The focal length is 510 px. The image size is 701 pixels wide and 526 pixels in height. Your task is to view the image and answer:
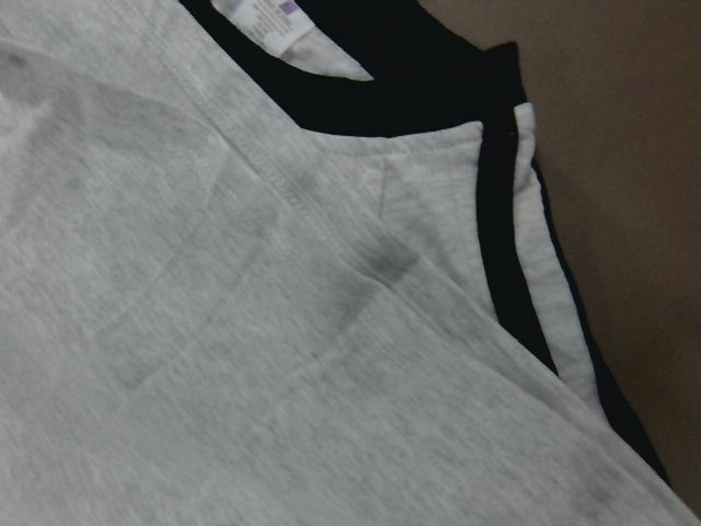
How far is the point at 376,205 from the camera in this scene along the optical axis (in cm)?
17.6

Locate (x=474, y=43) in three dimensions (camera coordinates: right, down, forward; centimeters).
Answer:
(4.2, -7.5, 17.4)

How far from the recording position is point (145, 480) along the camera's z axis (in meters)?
0.185

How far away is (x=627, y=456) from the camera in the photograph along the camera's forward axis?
5.96 inches

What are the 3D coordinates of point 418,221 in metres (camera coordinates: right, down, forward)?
(0.023, -0.013, 0.172)

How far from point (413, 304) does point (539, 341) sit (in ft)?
0.136

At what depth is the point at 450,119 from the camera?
0.172 metres

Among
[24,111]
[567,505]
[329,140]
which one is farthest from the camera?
[24,111]

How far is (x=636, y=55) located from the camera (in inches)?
6.44

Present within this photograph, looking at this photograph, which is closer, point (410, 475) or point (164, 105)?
point (410, 475)

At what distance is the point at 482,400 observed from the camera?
163mm

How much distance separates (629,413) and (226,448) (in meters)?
0.134

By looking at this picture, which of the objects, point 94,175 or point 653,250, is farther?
point 94,175

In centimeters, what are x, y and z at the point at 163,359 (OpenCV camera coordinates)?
(-6.9, 3.6, 18.7)

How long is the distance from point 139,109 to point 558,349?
0.577 feet

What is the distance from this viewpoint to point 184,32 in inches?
7.69

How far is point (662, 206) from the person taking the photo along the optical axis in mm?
159

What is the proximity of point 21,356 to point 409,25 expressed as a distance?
0.639 feet

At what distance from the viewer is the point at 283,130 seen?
0.185 meters

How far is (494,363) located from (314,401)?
2.43 inches

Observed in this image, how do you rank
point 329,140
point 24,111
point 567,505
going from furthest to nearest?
1. point 24,111
2. point 329,140
3. point 567,505

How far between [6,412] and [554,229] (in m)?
0.218

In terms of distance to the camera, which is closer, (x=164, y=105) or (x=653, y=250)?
(x=653, y=250)
